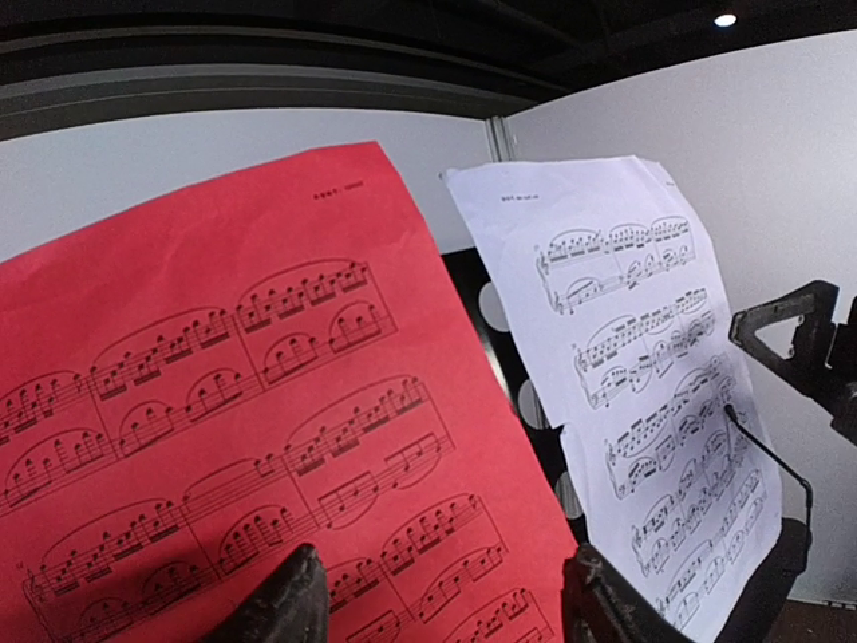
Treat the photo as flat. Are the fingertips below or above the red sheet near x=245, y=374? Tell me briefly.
The fingertips appear below the red sheet near x=245, y=374 in the photo.
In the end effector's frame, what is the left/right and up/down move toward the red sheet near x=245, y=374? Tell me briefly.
It's 6.3 centimetres left and 2.1 centimetres up.
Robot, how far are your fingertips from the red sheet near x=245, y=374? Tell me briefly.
It measures 8.4 centimetres.
